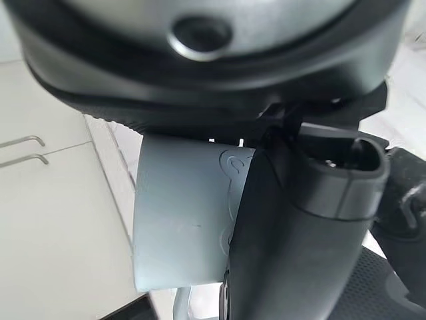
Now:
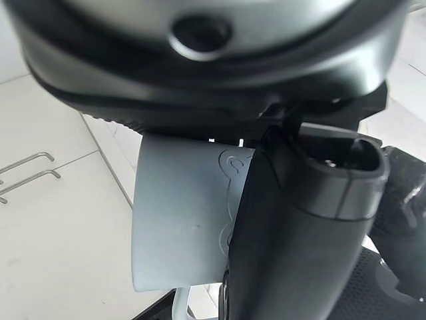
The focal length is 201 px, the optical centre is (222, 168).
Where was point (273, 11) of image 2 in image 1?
moved
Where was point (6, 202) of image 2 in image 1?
out of view
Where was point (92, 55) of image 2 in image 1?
on the gripper
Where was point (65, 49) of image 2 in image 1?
on the gripper
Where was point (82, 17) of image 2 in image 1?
on the gripper
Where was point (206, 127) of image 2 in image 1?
on the gripper
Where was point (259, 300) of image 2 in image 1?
on the gripper
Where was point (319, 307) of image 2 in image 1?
on the gripper
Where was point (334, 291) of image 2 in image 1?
on the gripper
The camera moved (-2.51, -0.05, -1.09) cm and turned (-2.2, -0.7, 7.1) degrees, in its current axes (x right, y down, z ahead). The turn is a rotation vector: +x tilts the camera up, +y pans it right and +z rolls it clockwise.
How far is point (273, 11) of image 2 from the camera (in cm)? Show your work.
Same point in image 1: it moved, so can't triangulate
Depth by eye ≈ 4.2 cm
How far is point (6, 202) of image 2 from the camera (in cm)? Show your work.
Same point in image 1: out of view, so can't triangulate
Depth by eye ≈ 48.3 cm
